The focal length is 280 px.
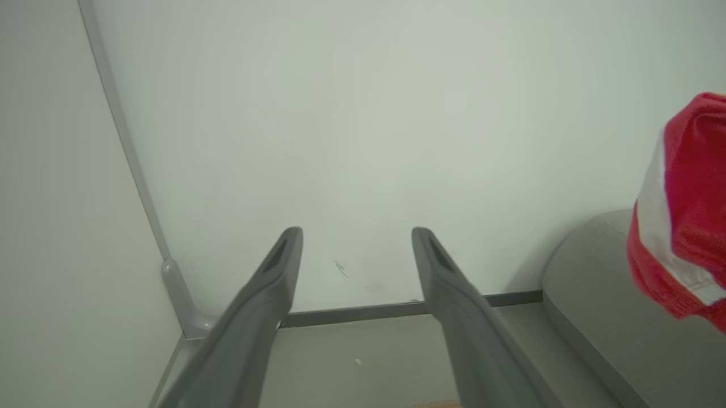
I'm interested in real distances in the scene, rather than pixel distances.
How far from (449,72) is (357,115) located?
0.172 metres

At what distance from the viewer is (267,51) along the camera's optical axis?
42.2 centimetres

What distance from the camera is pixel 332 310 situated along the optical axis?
0.688m

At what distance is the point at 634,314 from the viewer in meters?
0.464

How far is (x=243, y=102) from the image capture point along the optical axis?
45.0 centimetres

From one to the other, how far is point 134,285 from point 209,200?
0.586 ft

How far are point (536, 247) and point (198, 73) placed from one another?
0.796 m

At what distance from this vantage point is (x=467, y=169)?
0.558m

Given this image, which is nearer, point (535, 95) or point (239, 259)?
point (535, 95)

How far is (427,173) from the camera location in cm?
55.1

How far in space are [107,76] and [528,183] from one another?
0.770 m

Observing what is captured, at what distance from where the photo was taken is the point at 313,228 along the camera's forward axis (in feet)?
1.883

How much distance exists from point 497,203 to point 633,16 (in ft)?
1.329

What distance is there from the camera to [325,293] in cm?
66.0

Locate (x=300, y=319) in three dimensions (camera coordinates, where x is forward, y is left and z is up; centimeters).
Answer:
(68.2, 15.2, -30.3)

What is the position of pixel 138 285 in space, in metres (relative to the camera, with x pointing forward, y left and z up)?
(0.448, 0.371, -0.147)

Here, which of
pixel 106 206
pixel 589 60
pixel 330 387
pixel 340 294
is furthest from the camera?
pixel 340 294

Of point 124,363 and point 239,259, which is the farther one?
point 239,259

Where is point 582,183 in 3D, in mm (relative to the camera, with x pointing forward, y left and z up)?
(606, -486, 29)

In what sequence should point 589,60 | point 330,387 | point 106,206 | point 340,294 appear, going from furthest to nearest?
point 340,294, point 330,387, point 589,60, point 106,206

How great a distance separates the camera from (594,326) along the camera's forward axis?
0.541 metres

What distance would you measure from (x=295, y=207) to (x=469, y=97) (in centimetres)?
38.1

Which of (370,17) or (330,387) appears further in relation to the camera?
(330,387)
